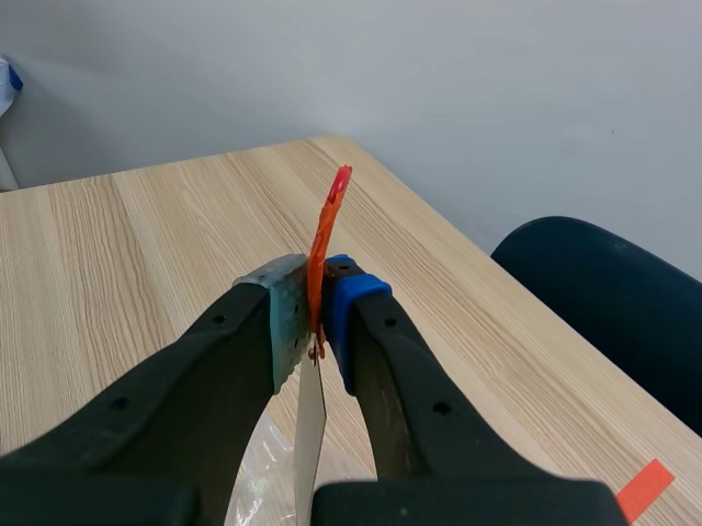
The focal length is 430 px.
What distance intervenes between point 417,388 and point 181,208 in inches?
22.74

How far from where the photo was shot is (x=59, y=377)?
38.2cm

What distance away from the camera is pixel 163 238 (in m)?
0.535

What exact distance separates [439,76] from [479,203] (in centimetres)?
26.8

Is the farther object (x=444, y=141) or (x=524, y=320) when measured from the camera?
(x=444, y=141)

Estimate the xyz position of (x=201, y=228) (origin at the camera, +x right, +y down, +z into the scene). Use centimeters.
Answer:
(-20.2, -4.1, 55.5)

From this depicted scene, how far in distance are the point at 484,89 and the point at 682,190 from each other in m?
0.441

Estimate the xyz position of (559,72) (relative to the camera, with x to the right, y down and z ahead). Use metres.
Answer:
(0.325, -0.302, 0.682)

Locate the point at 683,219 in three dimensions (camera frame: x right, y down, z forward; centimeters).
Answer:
(65.2, -8.1, 84.6)

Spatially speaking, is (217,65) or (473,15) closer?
(473,15)

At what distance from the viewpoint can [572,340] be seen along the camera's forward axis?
0.485 m

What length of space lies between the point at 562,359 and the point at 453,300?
0.435 feet

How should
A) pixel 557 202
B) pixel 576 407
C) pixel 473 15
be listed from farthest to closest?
pixel 557 202 → pixel 473 15 → pixel 576 407

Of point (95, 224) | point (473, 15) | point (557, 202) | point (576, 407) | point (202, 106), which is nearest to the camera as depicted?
point (576, 407)

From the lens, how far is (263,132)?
31.11 inches

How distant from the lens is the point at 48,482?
0.145ft

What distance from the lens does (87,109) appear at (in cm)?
78.0

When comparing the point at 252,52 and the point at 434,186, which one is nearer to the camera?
the point at 252,52

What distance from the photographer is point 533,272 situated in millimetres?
552

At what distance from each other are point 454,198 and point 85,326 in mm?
662

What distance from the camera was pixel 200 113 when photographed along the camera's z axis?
774mm

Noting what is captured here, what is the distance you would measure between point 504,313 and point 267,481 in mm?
333

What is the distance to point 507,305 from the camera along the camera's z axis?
516 mm
